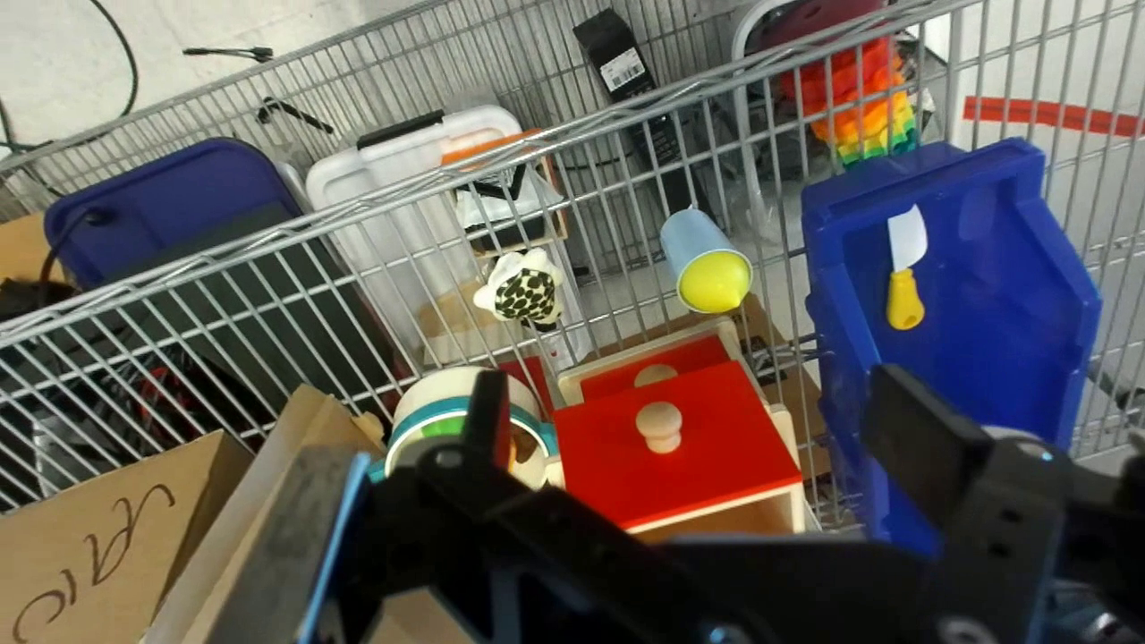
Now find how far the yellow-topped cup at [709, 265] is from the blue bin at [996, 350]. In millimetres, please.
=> 225 mm
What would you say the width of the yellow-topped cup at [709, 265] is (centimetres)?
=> 4.1 cm
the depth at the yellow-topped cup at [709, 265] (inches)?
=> 16.0 in
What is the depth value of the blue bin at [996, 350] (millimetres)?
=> 460 mm
